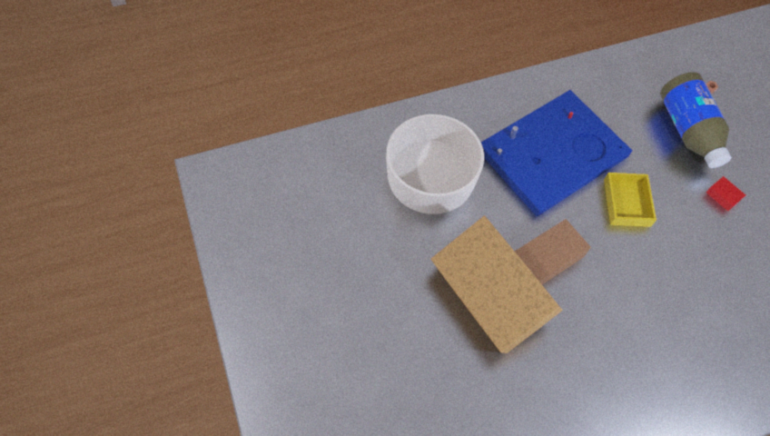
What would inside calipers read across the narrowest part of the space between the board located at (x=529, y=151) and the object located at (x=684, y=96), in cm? 7.6 centimeters
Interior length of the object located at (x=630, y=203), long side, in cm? 6.6 centimeters
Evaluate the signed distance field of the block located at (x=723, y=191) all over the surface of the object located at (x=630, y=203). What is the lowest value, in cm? 8.6 centimeters
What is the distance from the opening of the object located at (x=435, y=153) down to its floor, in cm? 5.2 centimeters
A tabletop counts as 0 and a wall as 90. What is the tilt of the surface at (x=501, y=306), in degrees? 26°
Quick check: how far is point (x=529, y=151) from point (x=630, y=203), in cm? 15.4 centimeters
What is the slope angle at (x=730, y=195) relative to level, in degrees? 1°
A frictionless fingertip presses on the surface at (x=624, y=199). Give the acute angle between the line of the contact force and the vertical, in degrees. 0°
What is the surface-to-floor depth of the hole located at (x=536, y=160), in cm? 0.4 centimeters
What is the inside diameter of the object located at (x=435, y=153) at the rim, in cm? 12.2 centimeters
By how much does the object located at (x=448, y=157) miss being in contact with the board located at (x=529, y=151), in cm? 1.9 centimeters
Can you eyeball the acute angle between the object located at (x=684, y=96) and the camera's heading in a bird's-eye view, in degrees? 15°
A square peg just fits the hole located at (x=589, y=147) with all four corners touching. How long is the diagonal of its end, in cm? 4.8 centimeters
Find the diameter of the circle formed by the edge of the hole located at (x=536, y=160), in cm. 1.2 centimeters
